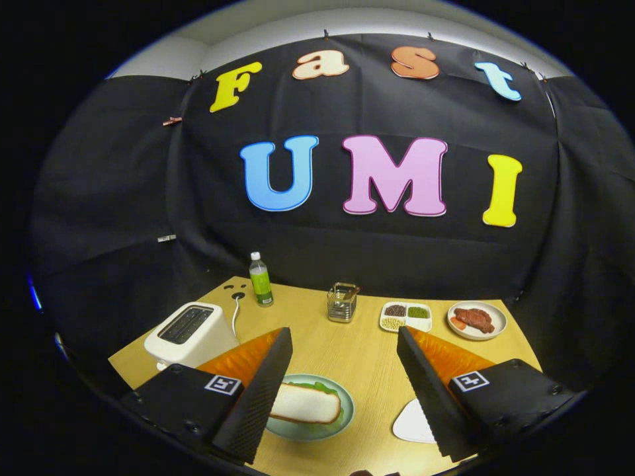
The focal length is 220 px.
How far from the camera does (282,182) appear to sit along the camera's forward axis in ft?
2.509

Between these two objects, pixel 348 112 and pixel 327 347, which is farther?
pixel 348 112

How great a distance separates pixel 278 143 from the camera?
73.2 cm

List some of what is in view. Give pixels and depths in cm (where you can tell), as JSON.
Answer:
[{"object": "pale green plate", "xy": [340, 423]}, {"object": "white toaster", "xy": [190, 334], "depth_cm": 31.9}, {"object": "white tray", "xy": [411, 423]}, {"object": "small glass jar", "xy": [342, 301]}, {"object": "green bottle", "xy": [259, 280], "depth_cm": 66.6}]

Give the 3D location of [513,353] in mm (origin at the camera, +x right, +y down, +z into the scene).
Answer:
(486, 339, 294)

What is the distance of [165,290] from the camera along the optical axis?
2.817 feet

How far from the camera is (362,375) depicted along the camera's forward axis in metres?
0.376

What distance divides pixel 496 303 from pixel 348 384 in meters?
0.630

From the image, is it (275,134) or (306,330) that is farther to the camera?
(275,134)

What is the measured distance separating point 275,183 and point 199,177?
44.6 cm

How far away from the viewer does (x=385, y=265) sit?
0.722 meters

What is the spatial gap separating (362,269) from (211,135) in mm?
963

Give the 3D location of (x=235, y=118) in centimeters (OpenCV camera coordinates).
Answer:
(-38.2, -60.1, 76.4)

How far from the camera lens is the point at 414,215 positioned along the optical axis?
64.6cm

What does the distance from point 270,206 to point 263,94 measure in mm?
565

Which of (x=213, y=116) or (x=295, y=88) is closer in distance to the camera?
(x=295, y=88)

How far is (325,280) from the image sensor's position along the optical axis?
81.5 centimetres

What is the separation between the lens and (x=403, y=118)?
1.869ft
